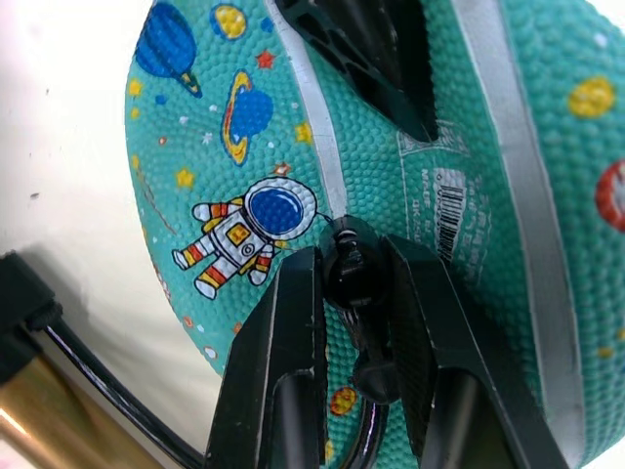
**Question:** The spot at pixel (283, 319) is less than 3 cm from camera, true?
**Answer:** no

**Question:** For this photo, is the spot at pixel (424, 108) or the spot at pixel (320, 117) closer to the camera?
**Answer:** the spot at pixel (424, 108)

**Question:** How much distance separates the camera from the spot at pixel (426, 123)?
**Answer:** about 7.8 cm

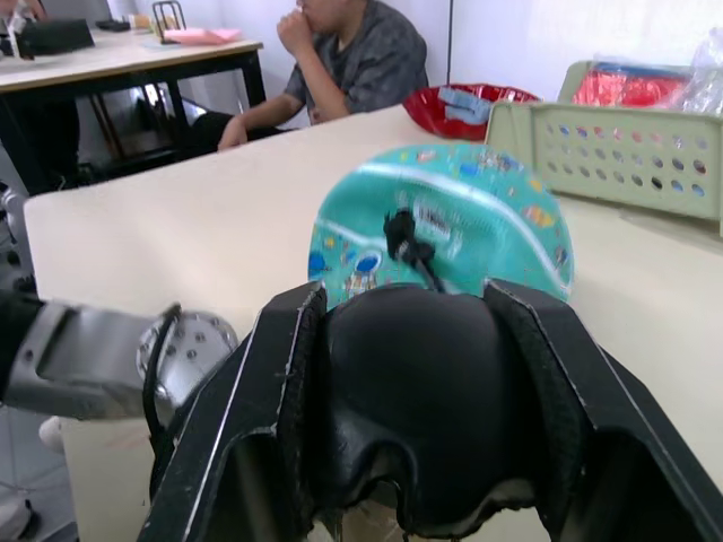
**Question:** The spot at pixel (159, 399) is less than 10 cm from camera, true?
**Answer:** no

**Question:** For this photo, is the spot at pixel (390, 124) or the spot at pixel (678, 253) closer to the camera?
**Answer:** the spot at pixel (678, 253)

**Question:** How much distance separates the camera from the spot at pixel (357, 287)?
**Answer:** about 28.5 cm

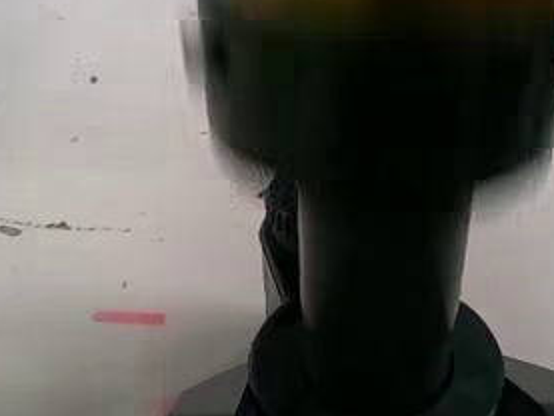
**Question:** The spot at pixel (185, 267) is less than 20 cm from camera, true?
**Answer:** yes

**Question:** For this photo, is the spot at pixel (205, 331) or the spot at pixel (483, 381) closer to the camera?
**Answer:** the spot at pixel (483, 381)

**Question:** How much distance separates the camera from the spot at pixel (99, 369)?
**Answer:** about 11.6 cm

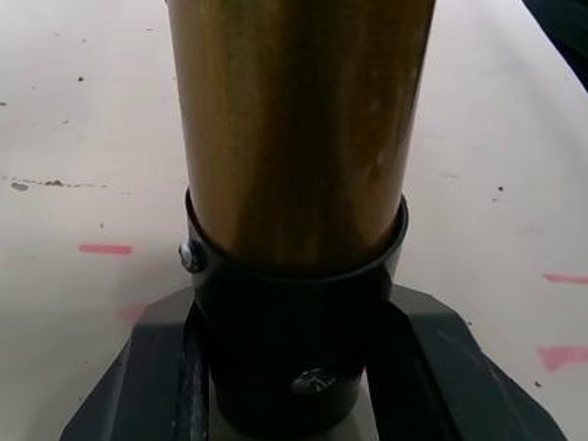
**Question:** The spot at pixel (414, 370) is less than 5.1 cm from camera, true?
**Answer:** no

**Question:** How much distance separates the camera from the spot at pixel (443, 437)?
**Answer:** about 6.3 cm

